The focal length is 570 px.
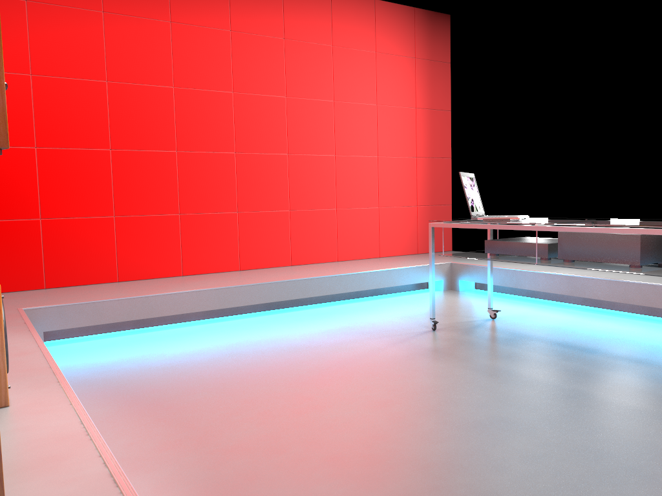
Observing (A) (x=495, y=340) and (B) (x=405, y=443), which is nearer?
(B) (x=405, y=443)

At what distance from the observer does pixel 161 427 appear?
84.0 inches

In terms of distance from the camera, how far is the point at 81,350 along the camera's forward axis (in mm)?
3320

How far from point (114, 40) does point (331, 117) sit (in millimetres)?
1951

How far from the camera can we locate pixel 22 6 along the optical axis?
12.9 feet

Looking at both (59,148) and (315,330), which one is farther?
(59,148)

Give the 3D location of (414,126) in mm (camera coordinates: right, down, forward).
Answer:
(848, -1237, 5850)

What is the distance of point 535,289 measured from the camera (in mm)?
4394

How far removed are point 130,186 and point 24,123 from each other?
32.1 inches

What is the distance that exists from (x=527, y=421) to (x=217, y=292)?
94.6 inches

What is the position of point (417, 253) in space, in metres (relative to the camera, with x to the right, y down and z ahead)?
(0.91, 0.06, 5.97)

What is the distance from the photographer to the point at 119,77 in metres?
4.29

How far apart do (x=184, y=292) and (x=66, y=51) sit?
6.35ft

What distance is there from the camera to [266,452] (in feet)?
6.23

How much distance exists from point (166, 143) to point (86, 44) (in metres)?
0.88

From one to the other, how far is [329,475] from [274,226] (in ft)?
11.4

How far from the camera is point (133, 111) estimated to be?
4.35m

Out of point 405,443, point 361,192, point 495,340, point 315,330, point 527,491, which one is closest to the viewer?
point 527,491

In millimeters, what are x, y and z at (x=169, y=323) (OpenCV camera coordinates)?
(-1125, 528, 3983)

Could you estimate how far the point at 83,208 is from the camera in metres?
4.20

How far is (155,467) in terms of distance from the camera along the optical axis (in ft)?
5.94

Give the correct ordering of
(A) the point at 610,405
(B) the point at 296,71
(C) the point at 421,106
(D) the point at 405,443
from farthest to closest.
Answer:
(C) the point at 421,106
(B) the point at 296,71
(A) the point at 610,405
(D) the point at 405,443

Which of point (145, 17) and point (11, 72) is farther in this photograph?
point (145, 17)
